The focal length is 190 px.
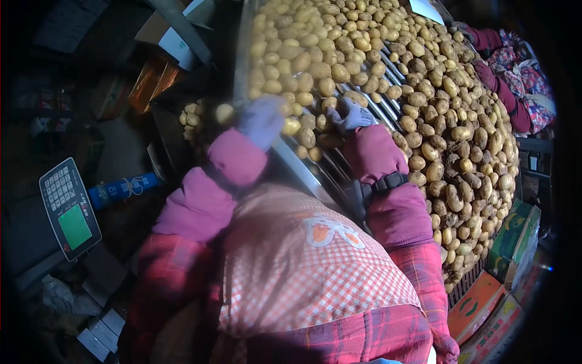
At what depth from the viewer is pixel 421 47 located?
319 millimetres

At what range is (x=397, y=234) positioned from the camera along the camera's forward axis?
229 mm

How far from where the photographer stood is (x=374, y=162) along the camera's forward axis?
276 millimetres

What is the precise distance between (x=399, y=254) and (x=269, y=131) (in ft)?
0.914

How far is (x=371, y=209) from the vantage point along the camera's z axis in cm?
28.3

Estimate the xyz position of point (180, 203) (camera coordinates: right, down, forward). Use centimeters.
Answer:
(-14.6, 3.4, 24.6)

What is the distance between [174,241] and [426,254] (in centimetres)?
34.3

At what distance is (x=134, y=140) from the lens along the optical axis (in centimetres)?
120.7

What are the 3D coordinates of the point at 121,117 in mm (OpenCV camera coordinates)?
(-1401, -549, 1131)

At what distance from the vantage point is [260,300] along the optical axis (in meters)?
0.114

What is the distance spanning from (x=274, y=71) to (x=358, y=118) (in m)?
0.215

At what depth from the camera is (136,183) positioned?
0.569 meters

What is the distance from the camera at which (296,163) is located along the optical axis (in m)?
0.379

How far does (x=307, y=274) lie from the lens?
0.127m

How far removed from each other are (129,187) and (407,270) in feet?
2.560

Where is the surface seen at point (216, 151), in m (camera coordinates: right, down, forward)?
(-0.096, -0.043, 0.268)

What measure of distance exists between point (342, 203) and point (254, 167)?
21.2cm
